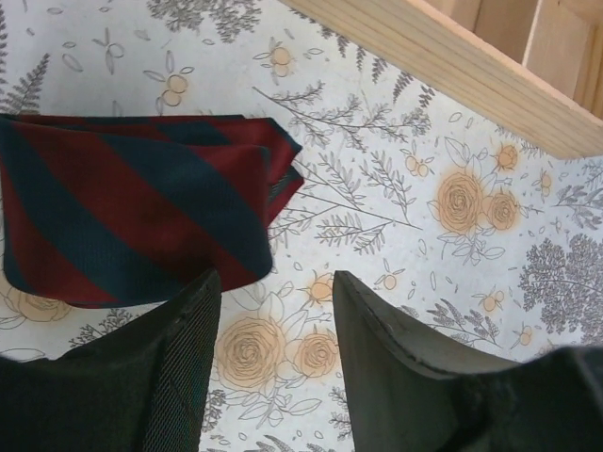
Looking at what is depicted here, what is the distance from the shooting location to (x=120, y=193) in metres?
0.135

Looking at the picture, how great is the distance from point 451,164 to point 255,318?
6.57 inches

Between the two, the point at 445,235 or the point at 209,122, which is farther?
the point at 445,235

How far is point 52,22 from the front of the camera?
179mm

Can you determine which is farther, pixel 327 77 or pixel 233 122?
pixel 327 77

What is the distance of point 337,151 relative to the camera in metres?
0.243

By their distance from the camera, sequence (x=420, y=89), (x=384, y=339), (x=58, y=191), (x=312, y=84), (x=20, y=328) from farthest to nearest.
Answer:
(x=420, y=89) → (x=312, y=84) → (x=20, y=328) → (x=58, y=191) → (x=384, y=339)

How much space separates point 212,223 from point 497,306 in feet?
0.783

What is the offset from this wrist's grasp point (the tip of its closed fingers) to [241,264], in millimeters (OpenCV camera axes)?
(-14, -5, 7)

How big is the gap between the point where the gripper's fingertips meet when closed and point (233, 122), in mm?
95

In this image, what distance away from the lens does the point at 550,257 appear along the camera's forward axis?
324mm

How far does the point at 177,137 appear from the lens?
0.186m

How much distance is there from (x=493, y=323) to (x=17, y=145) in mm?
303

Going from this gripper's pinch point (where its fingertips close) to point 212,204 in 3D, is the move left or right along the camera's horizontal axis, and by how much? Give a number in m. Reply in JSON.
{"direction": "left", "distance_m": 0.024}

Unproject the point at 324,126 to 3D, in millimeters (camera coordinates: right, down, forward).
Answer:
(13, -58, 239)

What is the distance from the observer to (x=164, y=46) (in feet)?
0.656

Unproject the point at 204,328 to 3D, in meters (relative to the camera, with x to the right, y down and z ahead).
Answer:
(-0.027, 0.029, 0.113)

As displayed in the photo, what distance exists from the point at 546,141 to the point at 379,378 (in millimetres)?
288

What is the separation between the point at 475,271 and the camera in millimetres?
291

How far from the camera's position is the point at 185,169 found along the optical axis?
0.465ft

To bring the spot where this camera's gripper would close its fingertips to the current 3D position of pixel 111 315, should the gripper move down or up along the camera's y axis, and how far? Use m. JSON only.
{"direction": "down", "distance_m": 0.023}

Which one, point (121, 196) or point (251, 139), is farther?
point (251, 139)

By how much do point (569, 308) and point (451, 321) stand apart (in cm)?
12.4

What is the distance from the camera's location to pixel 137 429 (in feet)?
0.200

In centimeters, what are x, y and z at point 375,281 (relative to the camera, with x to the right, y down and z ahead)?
(4.5, 3.4, 25.5)

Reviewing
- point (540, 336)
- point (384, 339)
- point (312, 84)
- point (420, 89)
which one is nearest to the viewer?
point (384, 339)

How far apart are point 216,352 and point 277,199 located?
0.088m
